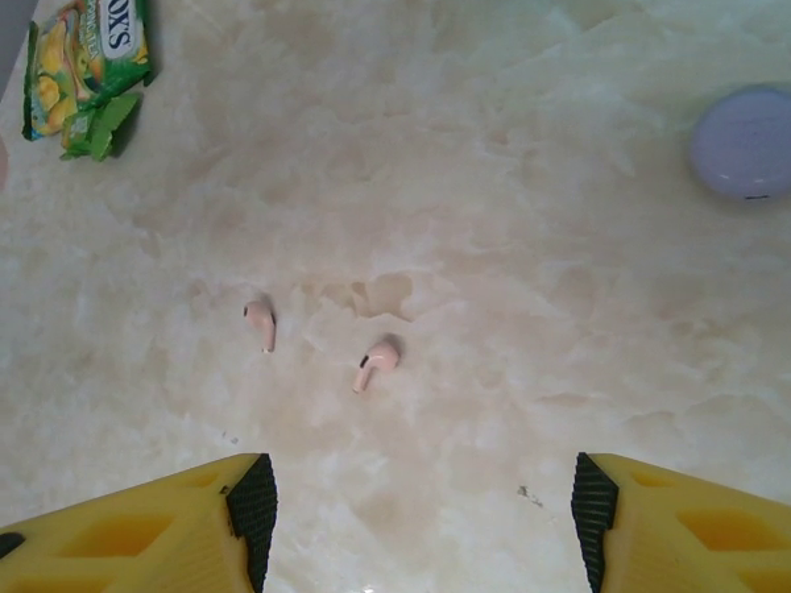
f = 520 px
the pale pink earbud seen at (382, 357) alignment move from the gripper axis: Left by 2.1 cm, then down by 8.3 cm
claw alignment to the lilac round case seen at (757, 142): Right by 14.1 cm, then up by 3.2 cm
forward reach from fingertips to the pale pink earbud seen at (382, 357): 16.3 cm
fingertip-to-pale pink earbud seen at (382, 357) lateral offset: Left by 2.1 cm
